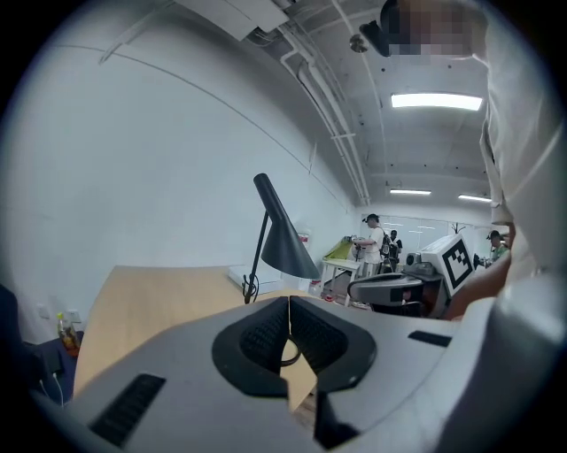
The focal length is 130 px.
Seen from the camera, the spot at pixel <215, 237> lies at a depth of 3.3 ft.
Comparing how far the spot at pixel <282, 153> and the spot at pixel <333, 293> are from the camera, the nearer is the spot at pixel <282, 153>.
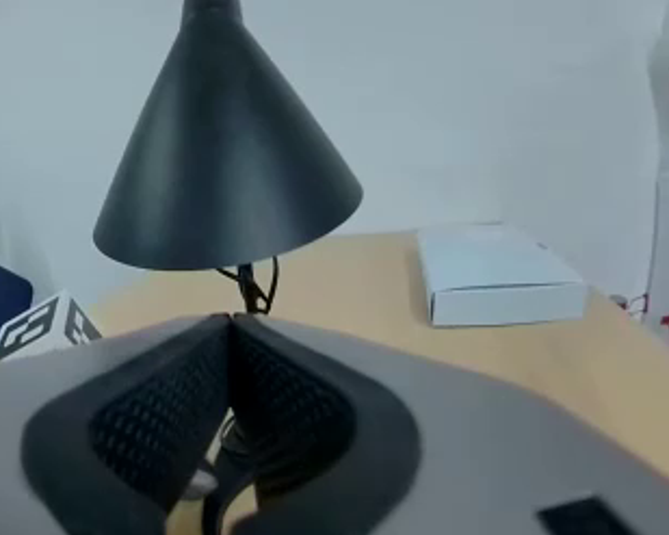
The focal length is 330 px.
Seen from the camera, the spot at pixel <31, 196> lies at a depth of 3.8 ft.
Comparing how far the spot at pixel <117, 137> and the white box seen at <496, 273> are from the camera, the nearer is the white box seen at <496, 273>.
